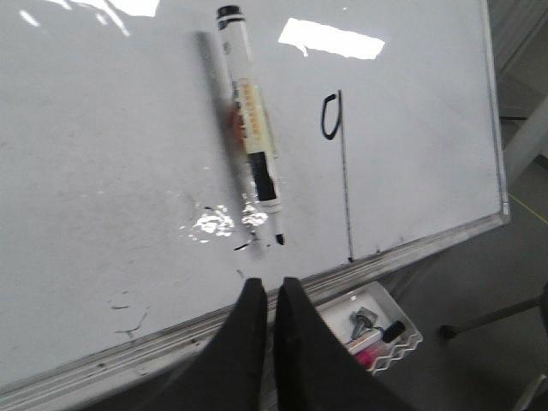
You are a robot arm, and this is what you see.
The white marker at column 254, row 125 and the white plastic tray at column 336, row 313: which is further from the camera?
the white plastic tray
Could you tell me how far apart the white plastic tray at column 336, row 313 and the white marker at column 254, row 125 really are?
0.37 m
